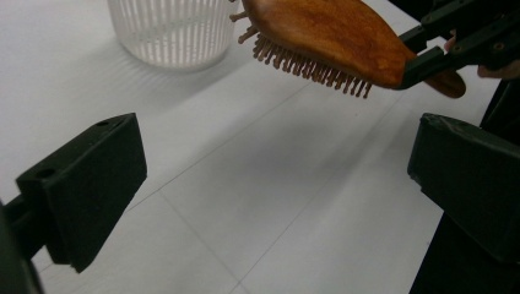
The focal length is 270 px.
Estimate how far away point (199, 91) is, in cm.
27.1
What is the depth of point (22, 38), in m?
0.245
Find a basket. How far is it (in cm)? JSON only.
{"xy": [167, 30], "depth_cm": 23.2}
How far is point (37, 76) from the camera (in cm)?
23.0
